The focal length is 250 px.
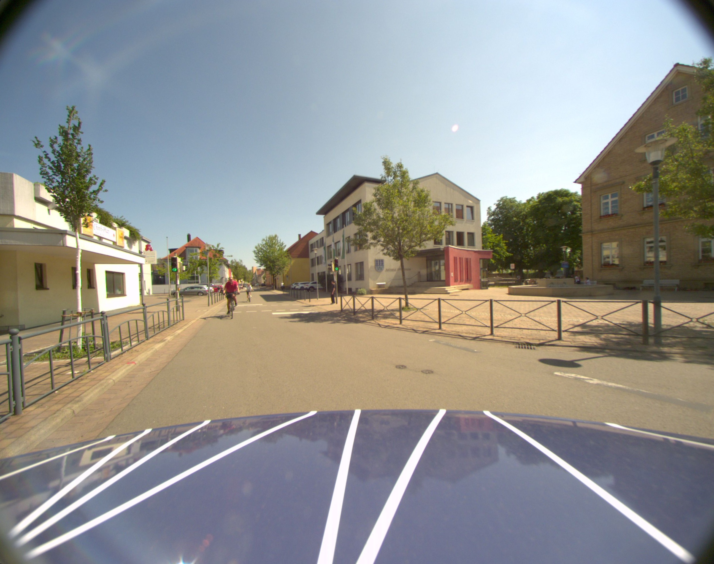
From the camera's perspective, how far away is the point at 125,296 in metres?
16.8

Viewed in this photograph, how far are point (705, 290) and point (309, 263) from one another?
5401cm

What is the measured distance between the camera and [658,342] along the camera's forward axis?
18.4 feet

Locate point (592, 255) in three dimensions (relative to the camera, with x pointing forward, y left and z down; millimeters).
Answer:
(21971, -20480, -2526)

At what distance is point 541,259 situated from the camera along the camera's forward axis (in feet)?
124

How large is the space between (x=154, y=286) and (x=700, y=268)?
70.8m

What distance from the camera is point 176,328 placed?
30.0 feet

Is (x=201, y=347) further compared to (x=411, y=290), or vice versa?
(x=411, y=290)

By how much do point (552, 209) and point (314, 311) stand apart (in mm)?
38002

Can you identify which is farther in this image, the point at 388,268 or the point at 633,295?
the point at 388,268

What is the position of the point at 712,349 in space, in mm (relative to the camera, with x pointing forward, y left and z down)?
(5625, -7950, 1452)

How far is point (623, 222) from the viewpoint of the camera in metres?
20.1

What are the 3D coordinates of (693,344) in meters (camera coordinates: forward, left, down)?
(5.42, -7.24, 1.30)

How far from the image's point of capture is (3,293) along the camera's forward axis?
830 centimetres

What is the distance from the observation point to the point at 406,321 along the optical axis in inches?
407

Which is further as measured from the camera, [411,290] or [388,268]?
[388,268]

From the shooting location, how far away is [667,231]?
18000mm

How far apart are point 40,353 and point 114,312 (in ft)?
36.9

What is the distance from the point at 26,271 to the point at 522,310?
782 inches

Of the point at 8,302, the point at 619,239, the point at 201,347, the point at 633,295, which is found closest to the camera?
the point at 201,347

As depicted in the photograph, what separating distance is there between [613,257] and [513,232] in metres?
22.0

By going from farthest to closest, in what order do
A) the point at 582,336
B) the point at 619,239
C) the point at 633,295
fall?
the point at 619,239 → the point at 633,295 → the point at 582,336

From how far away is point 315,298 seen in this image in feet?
80.2
